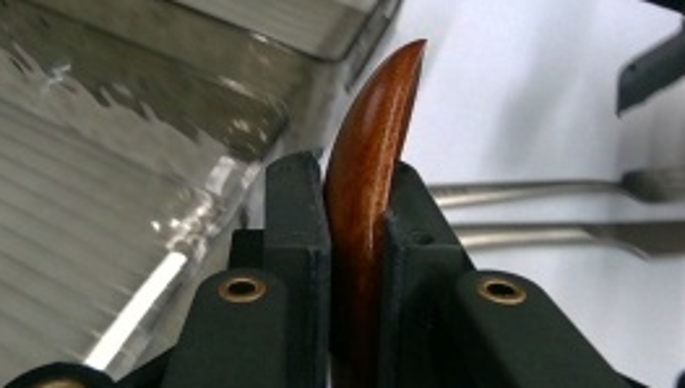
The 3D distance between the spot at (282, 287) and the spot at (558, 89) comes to 12.9 inches.
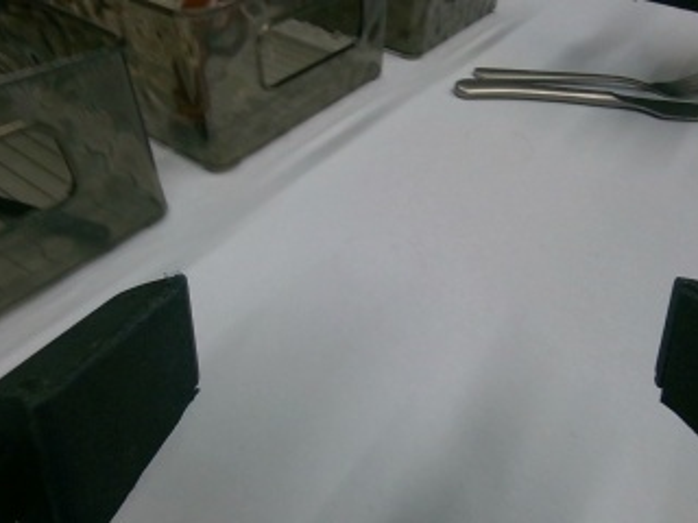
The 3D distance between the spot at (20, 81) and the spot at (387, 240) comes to 5.5 inches.
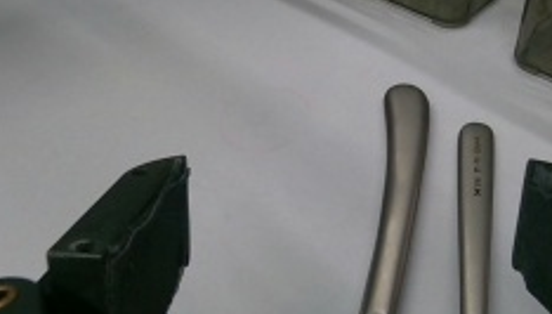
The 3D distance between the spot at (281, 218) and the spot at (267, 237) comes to 0.4 inches.
